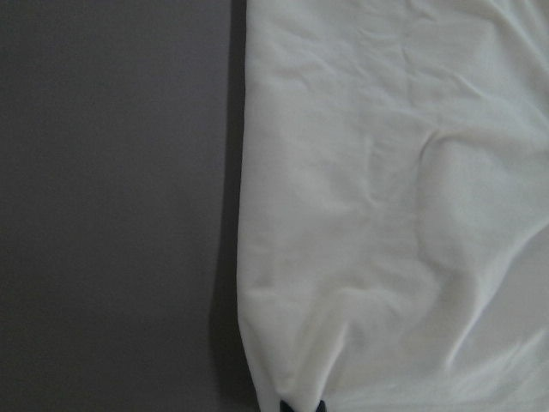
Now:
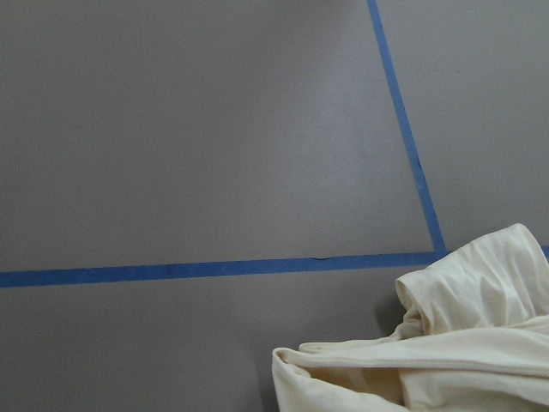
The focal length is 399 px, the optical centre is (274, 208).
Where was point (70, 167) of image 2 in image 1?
out of view
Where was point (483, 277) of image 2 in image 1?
out of view
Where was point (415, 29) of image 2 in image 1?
out of view
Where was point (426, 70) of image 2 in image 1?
out of view
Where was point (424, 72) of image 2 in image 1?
out of view
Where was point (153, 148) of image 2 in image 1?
out of view
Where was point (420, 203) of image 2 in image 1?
out of view
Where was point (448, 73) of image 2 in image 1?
out of view
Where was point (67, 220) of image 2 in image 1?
out of view
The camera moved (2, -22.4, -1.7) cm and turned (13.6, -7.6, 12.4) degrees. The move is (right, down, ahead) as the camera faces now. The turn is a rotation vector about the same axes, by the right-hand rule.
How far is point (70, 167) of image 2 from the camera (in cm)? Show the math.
Same point in image 1: out of view, so can't triangulate
Depth ≈ 28.5 cm
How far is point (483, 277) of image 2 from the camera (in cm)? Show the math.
Same point in image 1: out of view, so can't triangulate
Depth ≈ 29.1 cm
